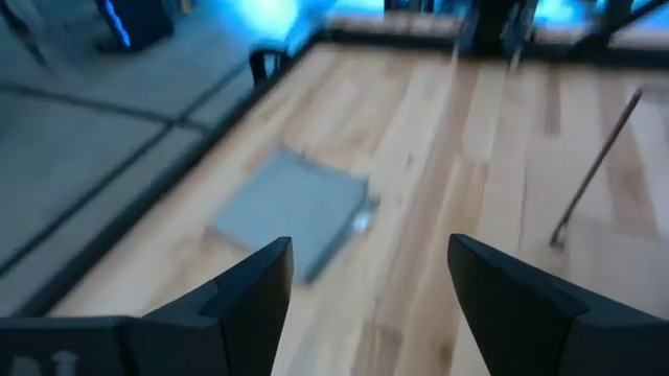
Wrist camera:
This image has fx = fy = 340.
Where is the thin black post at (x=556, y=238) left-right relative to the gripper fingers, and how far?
Right: 0.229 meters.

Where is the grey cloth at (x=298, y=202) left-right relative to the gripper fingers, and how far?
Left: 0.060 meters.

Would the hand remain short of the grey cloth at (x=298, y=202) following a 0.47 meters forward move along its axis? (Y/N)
N.

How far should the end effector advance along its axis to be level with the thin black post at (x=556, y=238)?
Around 0.233 meters.

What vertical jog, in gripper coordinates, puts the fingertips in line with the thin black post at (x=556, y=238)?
Down: 0.119 meters.

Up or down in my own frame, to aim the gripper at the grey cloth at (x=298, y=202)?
Down.

